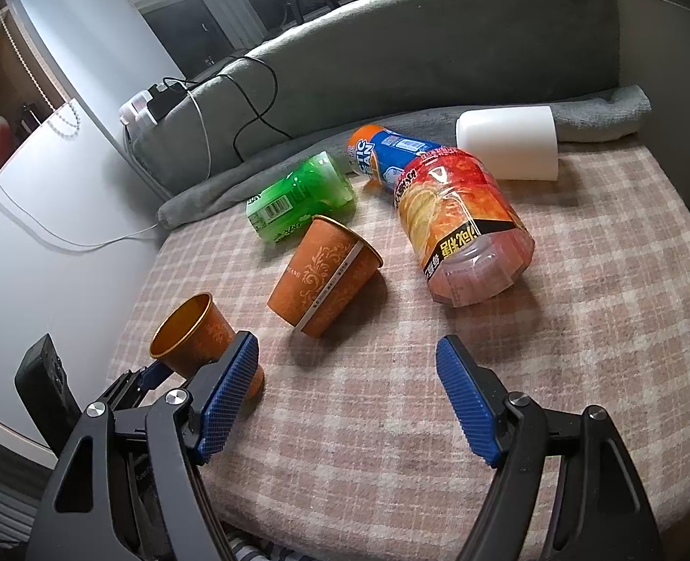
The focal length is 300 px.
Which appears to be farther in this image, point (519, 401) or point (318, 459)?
point (318, 459)

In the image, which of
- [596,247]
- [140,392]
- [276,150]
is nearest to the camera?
[596,247]

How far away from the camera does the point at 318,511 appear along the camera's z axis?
0.167 m

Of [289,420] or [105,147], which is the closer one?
[289,420]

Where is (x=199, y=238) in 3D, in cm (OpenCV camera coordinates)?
(-24.7, -6.7, 46.1)

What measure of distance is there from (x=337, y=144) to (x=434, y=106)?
0.134m

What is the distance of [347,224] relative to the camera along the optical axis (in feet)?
1.062

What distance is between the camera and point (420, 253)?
0.191 meters

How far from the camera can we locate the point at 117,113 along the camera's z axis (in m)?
0.436

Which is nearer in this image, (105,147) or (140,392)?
(140,392)

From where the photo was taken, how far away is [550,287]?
0.187m

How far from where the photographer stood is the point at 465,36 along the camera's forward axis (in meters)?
0.227

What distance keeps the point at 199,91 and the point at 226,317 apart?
33.7 cm

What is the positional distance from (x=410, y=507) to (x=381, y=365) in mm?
108

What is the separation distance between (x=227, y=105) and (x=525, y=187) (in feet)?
1.324

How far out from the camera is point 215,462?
219 millimetres

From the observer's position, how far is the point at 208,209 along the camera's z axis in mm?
479

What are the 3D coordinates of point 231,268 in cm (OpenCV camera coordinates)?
(-14.8, -1.4, 37.2)

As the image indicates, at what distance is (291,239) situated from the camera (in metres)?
0.351

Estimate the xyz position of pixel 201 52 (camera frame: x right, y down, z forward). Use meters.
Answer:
(-0.499, -0.775, 0.717)

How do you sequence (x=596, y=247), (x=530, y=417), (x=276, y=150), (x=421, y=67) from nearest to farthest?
(x=530, y=417) → (x=596, y=247) → (x=421, y=67) → (x=276, y=150)

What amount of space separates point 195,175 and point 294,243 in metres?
0.312
